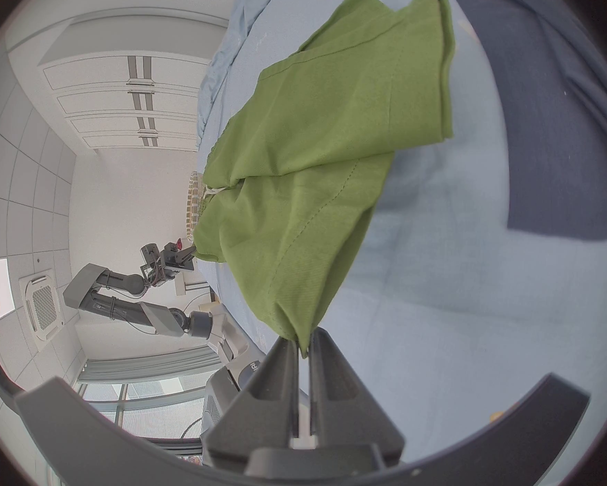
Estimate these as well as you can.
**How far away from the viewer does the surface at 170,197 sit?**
It's roughly 2637 millimetres from the lens.

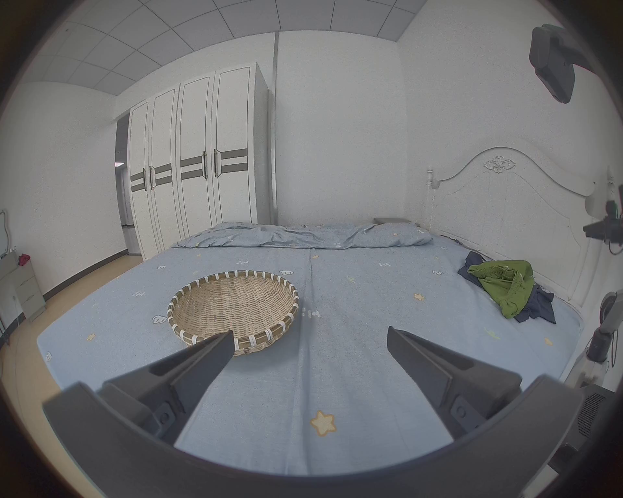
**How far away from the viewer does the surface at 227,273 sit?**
It's roughly 437 millimetres from the lens.

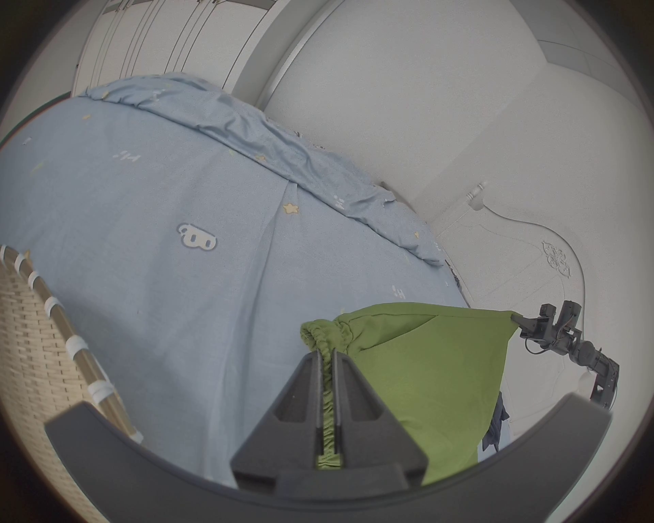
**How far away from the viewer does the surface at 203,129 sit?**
It's roughly 309 millimetres from the lens.

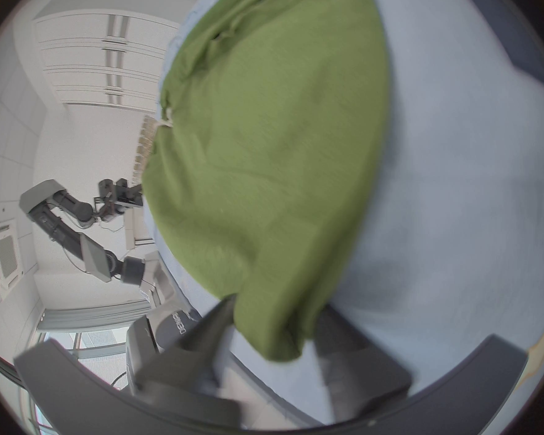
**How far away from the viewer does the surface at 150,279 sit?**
It's roughly 343 millimetres from the lens.

